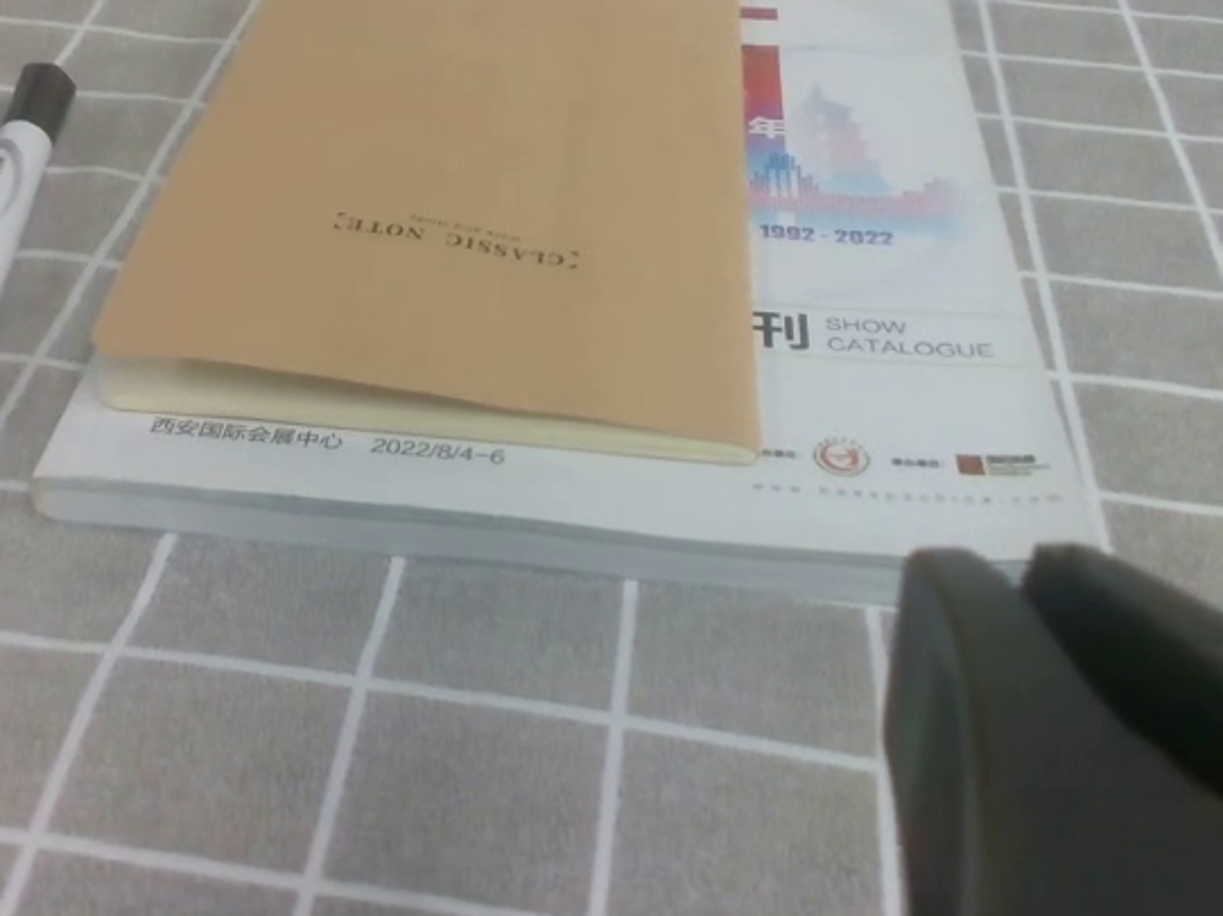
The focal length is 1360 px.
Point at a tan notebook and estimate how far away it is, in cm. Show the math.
Position in the image: (450, 206)
Opposite edges: (175, 167), (745, 215)
Apparent size = √((745 - 175)² + (215 - 167)²) = 572 px
True size ≈ 14.1 cm
Distance = focal length × true size / apparent size = 1360 × 14.1 / 572 = 33.5 cm
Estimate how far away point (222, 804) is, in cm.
23.8
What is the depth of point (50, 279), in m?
0.345
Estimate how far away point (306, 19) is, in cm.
39.6
